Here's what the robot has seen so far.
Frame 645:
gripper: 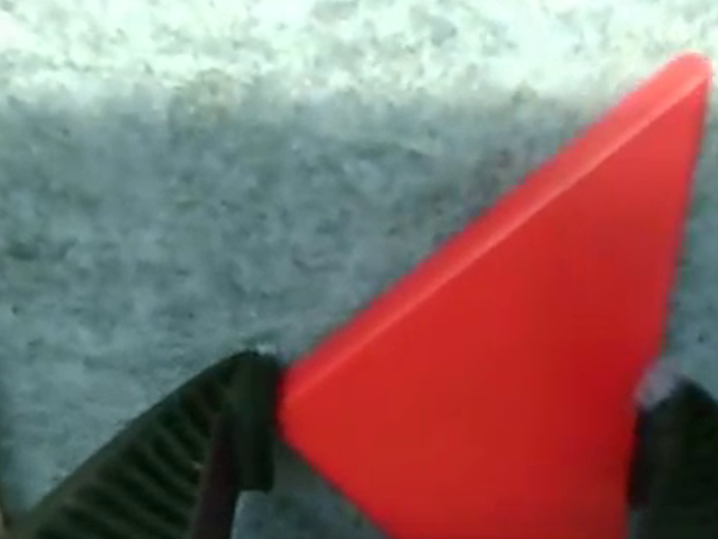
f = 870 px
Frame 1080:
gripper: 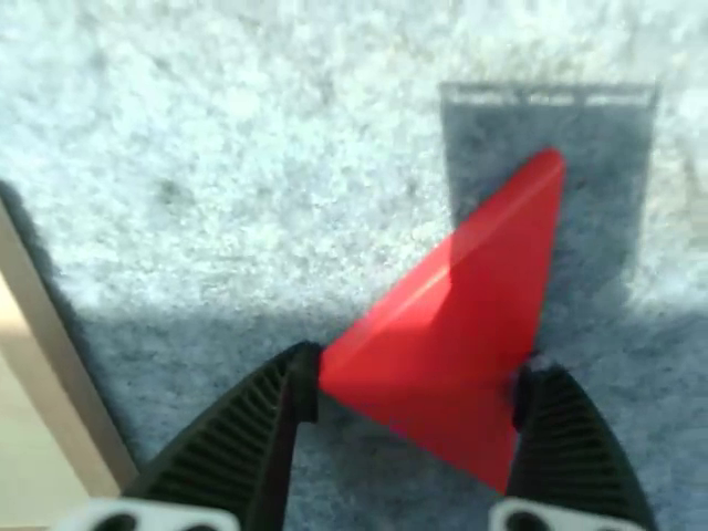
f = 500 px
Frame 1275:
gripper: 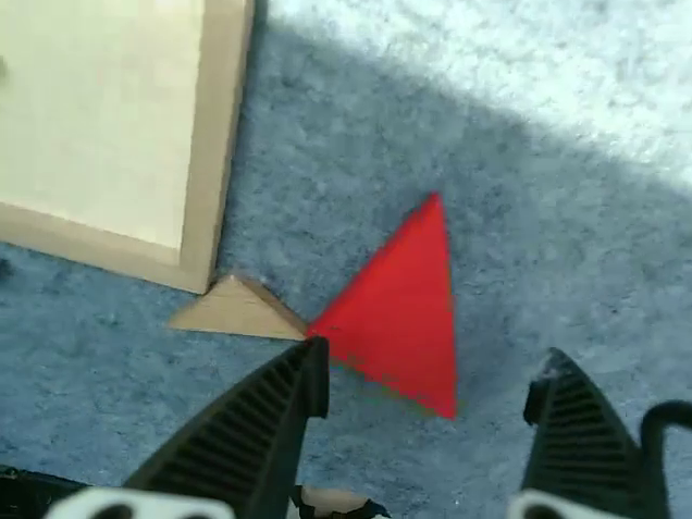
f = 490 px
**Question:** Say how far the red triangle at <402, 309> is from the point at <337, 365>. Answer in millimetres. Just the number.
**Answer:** 42

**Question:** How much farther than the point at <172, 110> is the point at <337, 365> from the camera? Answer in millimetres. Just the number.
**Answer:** 53

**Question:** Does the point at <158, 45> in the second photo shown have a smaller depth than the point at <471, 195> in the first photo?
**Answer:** yes

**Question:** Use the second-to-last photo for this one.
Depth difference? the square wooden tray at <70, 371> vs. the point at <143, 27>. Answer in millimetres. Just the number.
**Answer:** 32

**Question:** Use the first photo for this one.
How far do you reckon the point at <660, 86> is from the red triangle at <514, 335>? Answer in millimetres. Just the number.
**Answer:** 34

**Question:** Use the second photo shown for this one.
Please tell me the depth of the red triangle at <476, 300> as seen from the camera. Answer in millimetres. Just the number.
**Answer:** 98

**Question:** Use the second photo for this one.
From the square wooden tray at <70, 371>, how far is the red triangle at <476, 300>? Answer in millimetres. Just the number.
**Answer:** 92

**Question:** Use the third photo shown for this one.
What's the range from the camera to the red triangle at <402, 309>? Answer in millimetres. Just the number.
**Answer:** 158

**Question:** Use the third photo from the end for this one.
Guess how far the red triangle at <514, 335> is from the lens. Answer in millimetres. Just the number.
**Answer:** 106

